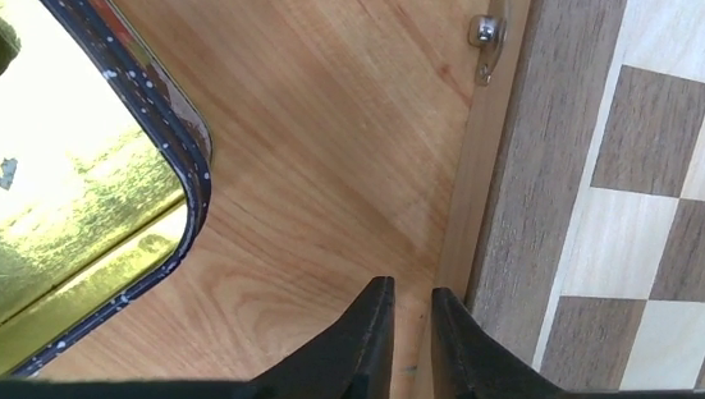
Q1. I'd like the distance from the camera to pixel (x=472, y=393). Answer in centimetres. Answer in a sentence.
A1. The range from the camera to pixel (x=472, y=393) is 7.4cm.

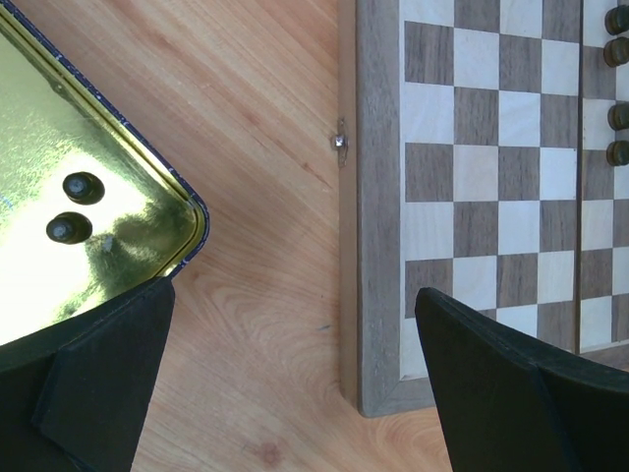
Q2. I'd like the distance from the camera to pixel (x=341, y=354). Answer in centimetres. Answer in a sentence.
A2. The range from the camera to pixel (x=341, y=354) is 24.0cm.

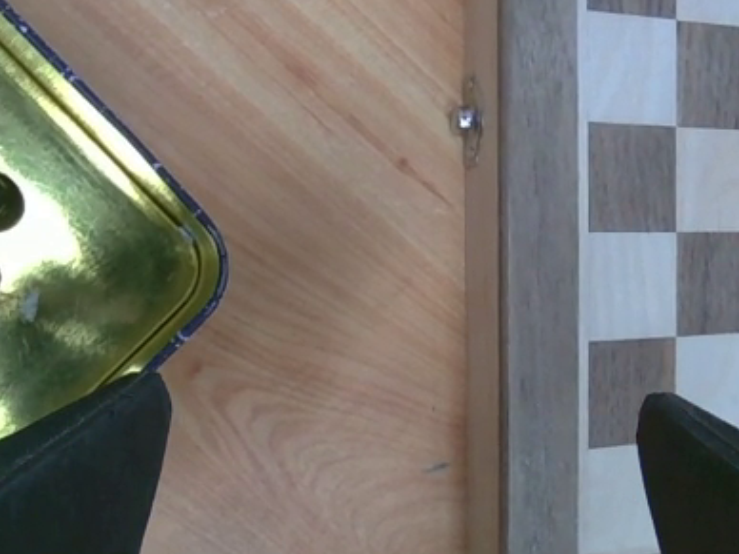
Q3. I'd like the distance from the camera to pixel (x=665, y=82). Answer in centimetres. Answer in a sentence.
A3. The range from the camera to pixel (x=665, y=82) is 23.5cm.

